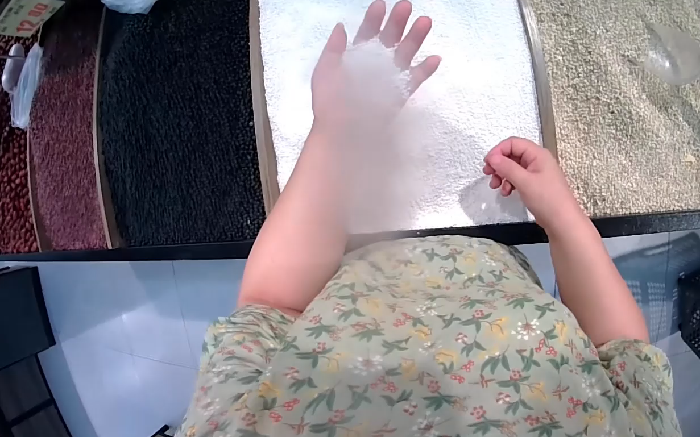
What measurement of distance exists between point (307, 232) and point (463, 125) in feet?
0.805

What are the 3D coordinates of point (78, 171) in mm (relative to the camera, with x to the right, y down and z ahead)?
(-624, -114, 624)

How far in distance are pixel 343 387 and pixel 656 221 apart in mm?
531

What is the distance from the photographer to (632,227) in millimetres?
407

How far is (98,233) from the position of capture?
0.684 meters

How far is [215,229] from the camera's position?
1.874 ft

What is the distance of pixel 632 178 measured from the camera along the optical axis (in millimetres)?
411

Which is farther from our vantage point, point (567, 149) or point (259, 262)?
point (567, 149)

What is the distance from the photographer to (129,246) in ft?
2.114

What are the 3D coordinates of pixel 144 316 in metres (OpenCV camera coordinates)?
(-1.373, 0.642, 1.980)

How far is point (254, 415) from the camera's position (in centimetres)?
18.6

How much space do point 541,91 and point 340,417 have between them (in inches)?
17.32

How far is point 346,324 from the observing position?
0.820ft

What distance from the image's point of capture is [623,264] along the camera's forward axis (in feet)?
3.814

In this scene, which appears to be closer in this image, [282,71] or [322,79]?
[322,79]

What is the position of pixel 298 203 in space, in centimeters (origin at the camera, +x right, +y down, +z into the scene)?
(-5.2, -1.5, 35.2)

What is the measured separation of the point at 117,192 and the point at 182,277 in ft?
4.105

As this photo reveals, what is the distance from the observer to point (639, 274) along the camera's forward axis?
1150mm

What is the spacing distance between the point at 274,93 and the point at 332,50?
0.209m

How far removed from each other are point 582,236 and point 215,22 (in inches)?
23.15
